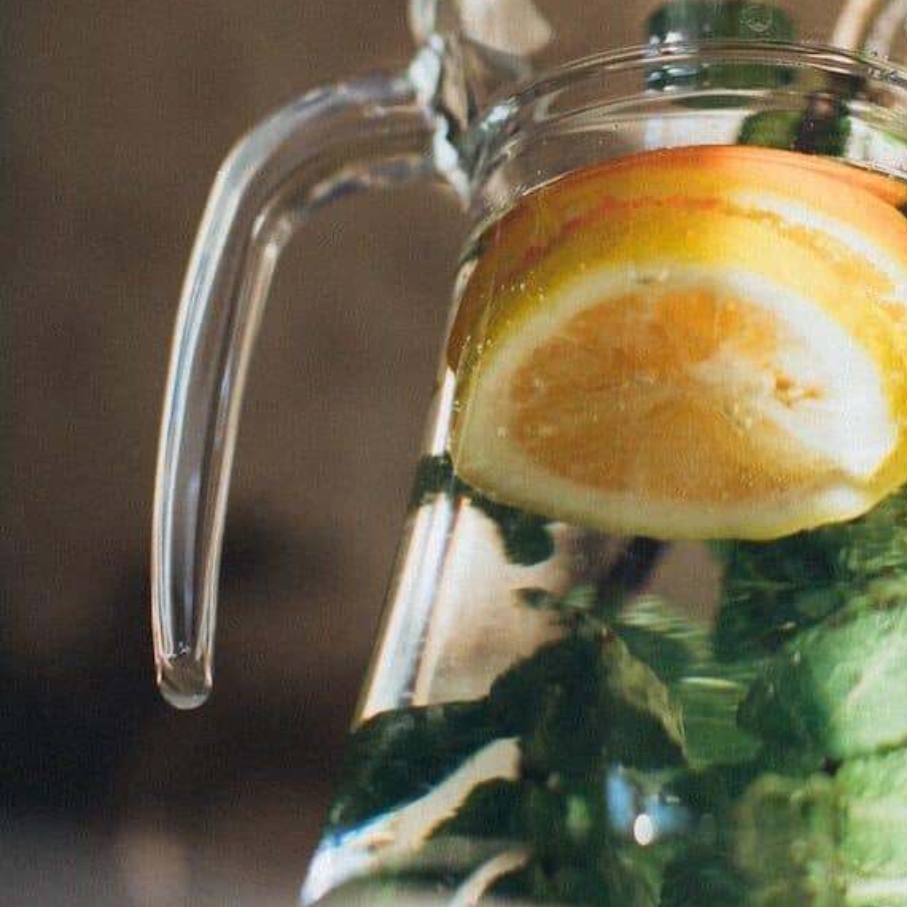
[INFO] the glass pitcher at (704,425) ↔ the pitcher handle at (228,328) distance (centimeters): 11.3
[INFO] front-most of the yellow citrus slice at (705,347), the pitcher handle: yellow citrus slice
